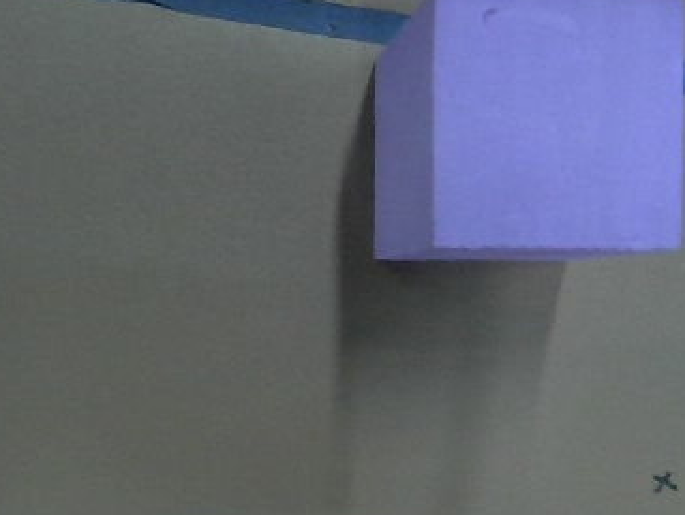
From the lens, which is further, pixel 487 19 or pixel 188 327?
pixel 188 327

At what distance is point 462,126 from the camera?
0.671 ft

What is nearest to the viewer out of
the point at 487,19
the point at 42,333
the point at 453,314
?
the point at 487,19

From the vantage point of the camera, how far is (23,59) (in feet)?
0.80

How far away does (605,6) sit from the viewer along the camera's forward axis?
0.21 metres

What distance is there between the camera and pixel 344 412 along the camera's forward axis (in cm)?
25.6

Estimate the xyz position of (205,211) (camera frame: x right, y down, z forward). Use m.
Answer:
(-0.040, -0.013, 0.251)

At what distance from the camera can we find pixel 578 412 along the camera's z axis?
10.64 inches

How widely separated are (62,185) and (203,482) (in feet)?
0.31

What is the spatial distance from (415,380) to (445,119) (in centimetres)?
8.9

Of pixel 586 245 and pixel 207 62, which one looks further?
pixel 207 62

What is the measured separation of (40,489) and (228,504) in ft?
0.18

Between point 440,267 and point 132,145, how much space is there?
97mm

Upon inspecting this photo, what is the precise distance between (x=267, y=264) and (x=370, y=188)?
0.04m

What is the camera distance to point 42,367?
0.787 ft

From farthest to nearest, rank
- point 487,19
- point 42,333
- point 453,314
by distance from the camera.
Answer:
point 453,314 → point 42,333 → point 487,19

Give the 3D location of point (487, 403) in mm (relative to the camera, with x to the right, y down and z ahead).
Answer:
(43, 44, 265)

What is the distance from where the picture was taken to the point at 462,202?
204 millimetres

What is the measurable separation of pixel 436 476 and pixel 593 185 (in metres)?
0.10

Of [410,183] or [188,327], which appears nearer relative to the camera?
[410,183]

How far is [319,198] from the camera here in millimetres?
258

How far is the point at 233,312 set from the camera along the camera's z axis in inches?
9.89

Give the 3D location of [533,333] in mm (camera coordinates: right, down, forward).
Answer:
(57, 23, 269)
